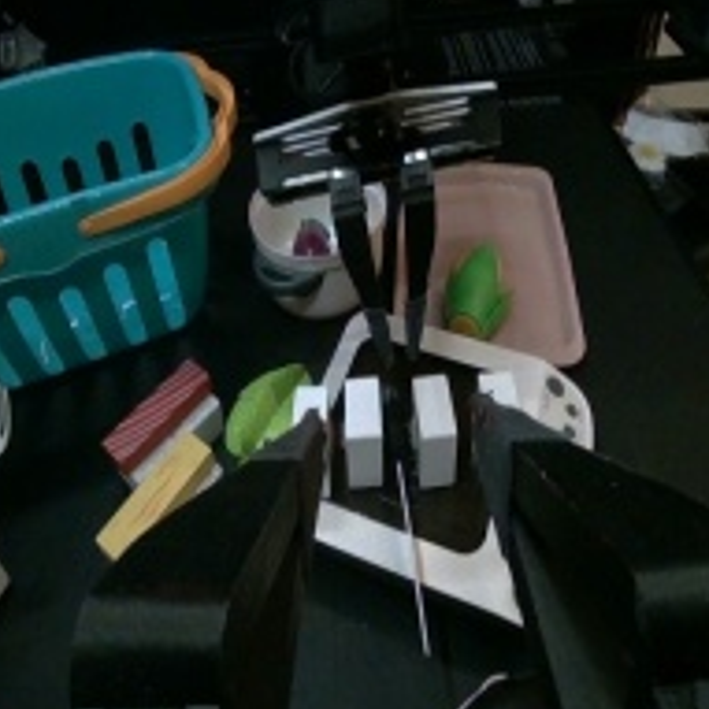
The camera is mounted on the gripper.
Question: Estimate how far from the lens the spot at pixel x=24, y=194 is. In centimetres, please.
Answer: 55.1 cm

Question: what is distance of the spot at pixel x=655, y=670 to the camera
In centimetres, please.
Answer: 6.8 cm

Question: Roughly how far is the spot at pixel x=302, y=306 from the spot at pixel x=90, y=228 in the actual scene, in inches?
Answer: 6.7 in

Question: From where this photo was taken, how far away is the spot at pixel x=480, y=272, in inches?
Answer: 18.7 in

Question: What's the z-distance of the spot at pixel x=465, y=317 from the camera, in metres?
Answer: 0.457 m

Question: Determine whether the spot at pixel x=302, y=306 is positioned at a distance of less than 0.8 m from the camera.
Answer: yep

